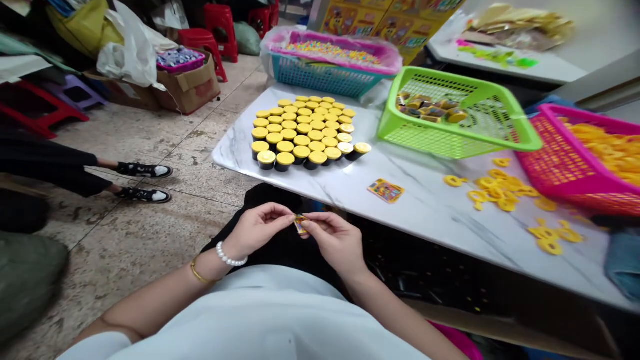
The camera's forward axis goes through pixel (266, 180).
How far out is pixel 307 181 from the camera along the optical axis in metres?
0.30

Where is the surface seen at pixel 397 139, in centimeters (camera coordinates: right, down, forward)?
(30.0, -12.3, 35.7)

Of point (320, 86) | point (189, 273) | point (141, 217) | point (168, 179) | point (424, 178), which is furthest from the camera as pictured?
point (168, 179)

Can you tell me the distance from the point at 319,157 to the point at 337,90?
36.3 centimetres

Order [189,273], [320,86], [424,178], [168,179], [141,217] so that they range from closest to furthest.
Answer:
[189,273]
[424,178]
[320,86]
[141,217]
[168,179]

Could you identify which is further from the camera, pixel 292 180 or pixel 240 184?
pixel 240 184

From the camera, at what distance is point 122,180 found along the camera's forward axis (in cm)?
102.5

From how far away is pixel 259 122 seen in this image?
312mm

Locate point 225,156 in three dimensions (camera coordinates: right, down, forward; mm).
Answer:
(-83, -62, 313)

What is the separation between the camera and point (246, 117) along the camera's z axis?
14.91 inches

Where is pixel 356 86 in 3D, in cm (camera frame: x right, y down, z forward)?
(24.7, -34.2, 43.0)

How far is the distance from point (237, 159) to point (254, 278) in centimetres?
29.7

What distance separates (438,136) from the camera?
0.31 metres

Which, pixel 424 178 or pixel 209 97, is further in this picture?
pixel 209 97

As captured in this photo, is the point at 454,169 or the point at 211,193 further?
the point at 211,193

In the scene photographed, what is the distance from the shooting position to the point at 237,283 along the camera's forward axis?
0.27m

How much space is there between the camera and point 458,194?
0.32 meters

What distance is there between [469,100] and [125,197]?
4.832ft

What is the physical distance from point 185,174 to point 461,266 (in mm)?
1379

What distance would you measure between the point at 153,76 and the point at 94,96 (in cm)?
72.6

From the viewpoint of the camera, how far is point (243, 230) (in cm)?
23.1

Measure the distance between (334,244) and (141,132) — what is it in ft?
5.32

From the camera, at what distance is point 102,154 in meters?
1.07
